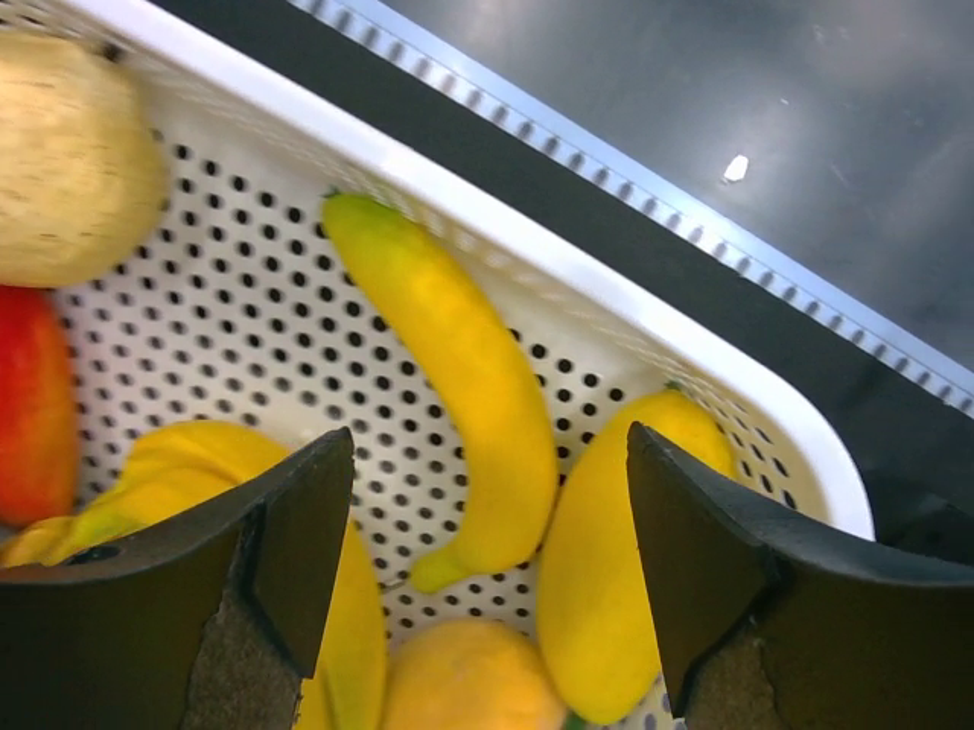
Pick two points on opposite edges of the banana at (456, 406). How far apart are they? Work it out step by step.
True span ≈ 13.5 cm
Opposite edges: (411, 222), (498, 572)
Span in pixels = √((498 - 411)² + (572 - 222)²) = 361 px
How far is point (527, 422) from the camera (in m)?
0.209
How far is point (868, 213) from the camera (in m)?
0.224
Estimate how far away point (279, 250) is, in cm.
23.0
